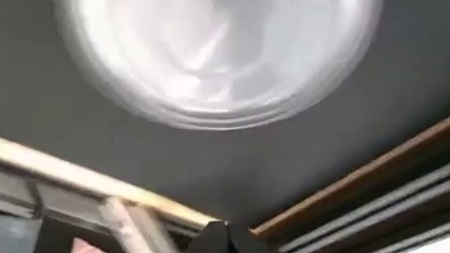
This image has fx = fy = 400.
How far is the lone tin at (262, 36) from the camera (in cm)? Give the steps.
Physical size ≈ 12.2 cm
Edges: (62, 36), (372, 36)
Apparent size = 372 - 62 = 310 px
Distance from the camera = focal length × physical size / apparent size = 400 × 12.2 / 310 = 15.7 cm
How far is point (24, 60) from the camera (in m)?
0.173
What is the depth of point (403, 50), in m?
0.158
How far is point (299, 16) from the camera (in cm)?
14.8
